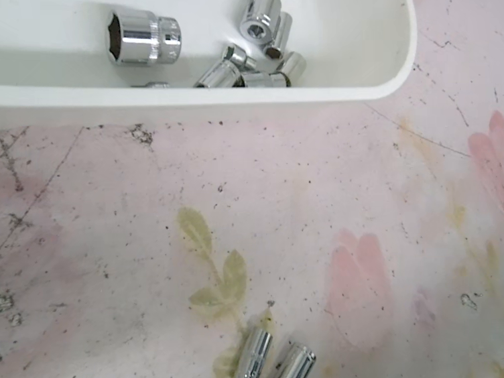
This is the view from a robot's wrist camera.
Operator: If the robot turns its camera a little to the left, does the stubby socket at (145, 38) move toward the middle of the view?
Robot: Yes
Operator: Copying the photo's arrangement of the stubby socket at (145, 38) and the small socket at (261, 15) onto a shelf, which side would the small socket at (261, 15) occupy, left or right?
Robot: Right
